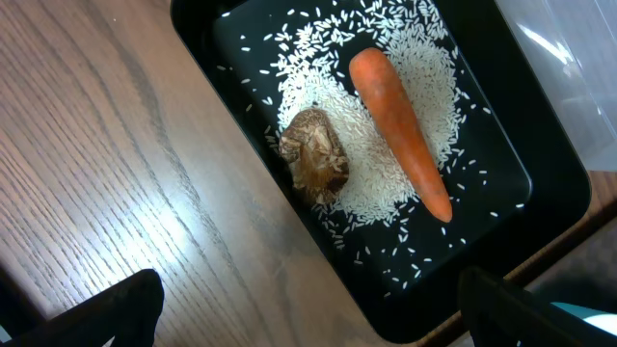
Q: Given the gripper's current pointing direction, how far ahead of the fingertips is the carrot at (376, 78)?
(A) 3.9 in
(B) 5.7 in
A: (B) 5.7 in
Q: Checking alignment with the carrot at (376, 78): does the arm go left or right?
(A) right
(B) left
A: (A) right
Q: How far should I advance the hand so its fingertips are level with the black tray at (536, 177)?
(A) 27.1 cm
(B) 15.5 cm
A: (B) 15.5 cm
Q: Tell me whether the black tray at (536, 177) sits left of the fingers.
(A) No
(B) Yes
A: (A) No
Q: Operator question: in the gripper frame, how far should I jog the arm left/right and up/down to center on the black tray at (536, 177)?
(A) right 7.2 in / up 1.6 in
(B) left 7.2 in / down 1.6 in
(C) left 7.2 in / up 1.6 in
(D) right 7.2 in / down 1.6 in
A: (D) right 7.2 in / down 1.6 in
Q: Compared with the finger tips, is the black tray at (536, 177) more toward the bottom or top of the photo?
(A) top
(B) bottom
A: (A) top
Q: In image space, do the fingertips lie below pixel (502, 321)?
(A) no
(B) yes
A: (A) no
